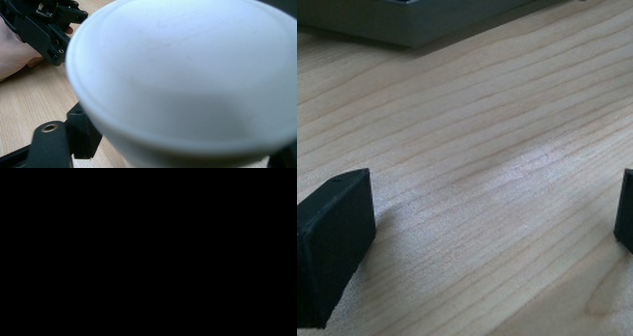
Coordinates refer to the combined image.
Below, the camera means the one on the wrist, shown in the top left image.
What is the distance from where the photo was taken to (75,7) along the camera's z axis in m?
0.204

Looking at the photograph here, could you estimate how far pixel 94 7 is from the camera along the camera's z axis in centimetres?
33.5

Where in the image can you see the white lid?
[182,70]

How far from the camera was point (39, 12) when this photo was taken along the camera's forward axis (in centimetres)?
16.4
